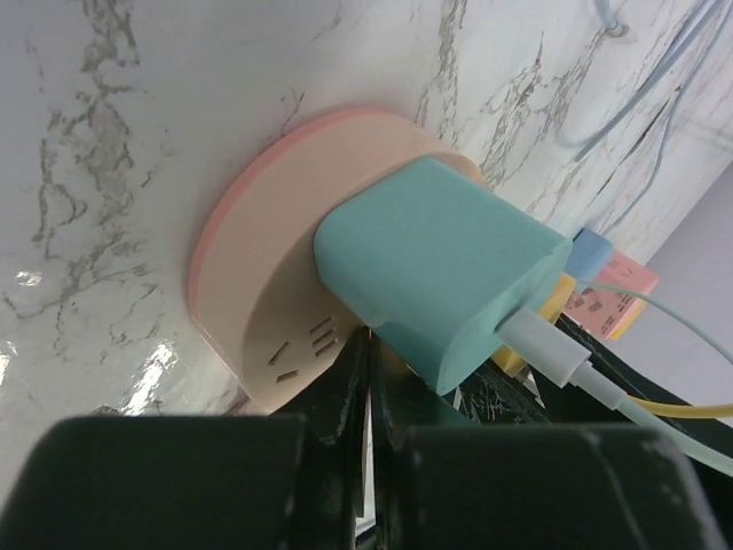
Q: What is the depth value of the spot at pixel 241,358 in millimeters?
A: 119 millimeters
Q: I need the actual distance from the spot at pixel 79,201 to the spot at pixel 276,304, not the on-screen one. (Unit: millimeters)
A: 49 millimeters
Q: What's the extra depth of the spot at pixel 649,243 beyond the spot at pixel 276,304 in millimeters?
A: 532 millimeters
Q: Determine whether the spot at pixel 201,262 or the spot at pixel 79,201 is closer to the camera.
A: the spot at pixel 79,201
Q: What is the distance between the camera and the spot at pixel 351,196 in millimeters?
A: 110 millimeters
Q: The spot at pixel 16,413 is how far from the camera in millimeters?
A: 116 millimeters
